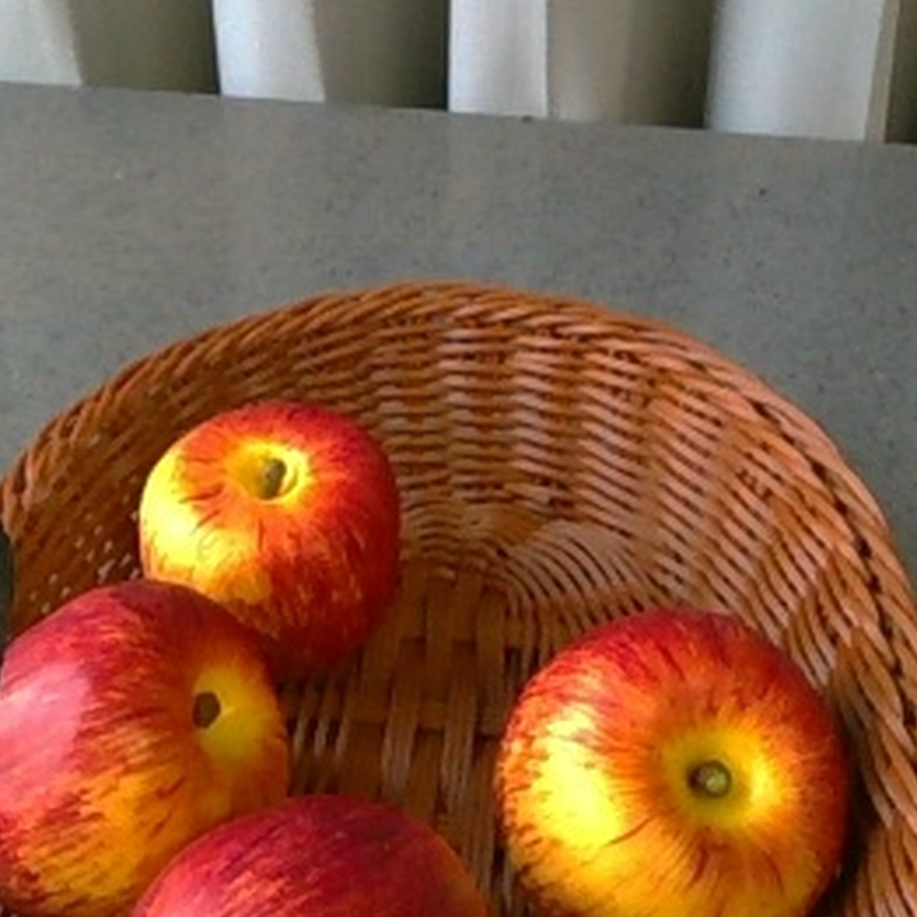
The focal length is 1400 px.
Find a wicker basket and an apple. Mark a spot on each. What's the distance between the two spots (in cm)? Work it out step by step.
Wicker basket: pixel (596, 470), depth ≈ 42.9 cm
Apple: pixel (673, 768), depth ≈ 28.4 cm
Difference across the image ≈ 3.8 cm
Depth difference = 42.9 - 28.4 = 14.5 cm
Total distance = √(difference across the image² + depth difference²) = √(3.8² + 14.5²) = 15.0 cm
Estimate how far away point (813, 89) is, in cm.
67.4
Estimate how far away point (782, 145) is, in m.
0.676
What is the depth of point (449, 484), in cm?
44.5
